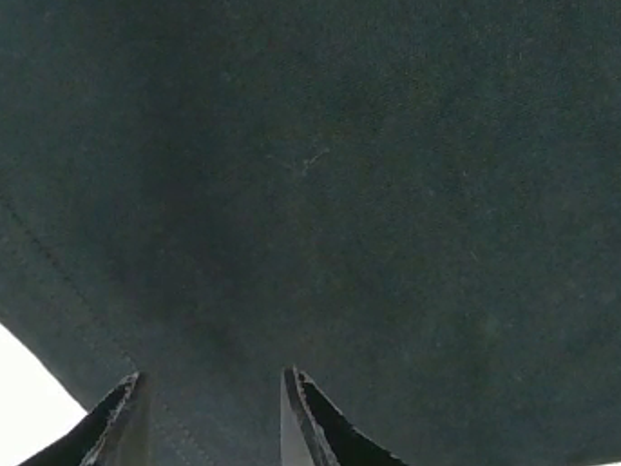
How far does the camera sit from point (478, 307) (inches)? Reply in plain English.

In camera coordinates, point (478, 307) has a depth of 6.5 in.

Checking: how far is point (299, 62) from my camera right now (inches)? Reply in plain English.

Point (299, 62) appears at a camera distance of 5.7 in.

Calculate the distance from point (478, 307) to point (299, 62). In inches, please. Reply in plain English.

In the real scene, point (478, 307) and point (299, 62) are separated by 2.7 in, point to point.

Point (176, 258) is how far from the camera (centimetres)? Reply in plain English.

In camera coordinates, point (176, 258) has a depth of 16.3 cm.

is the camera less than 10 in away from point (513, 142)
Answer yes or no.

yes

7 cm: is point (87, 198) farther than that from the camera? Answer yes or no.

yes

